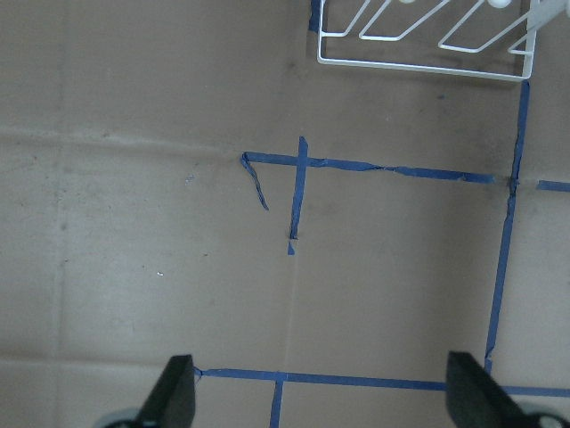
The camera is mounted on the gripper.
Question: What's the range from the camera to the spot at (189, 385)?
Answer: roughly 13.8 cm

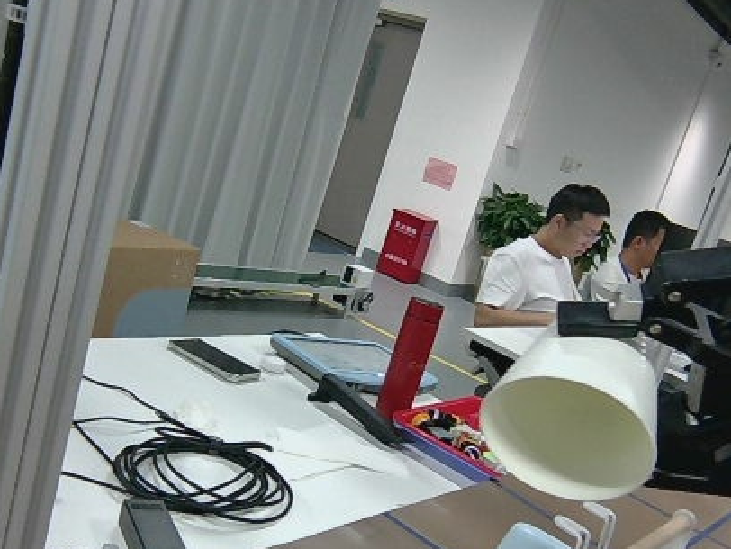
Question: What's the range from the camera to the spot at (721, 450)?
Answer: roughly 43.5 cm

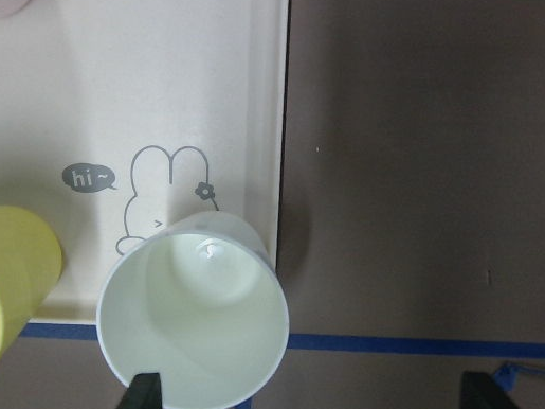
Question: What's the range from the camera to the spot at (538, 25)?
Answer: roughly 25.4 cm

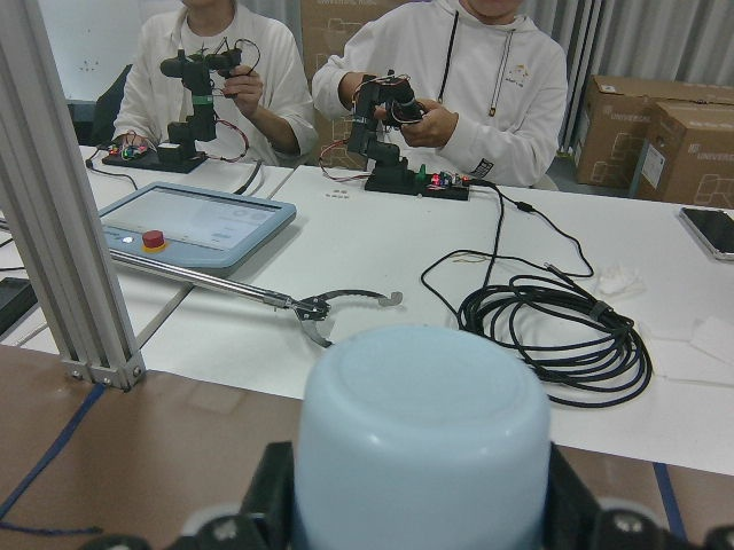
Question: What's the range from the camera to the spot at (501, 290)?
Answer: roughly 72.9 cm

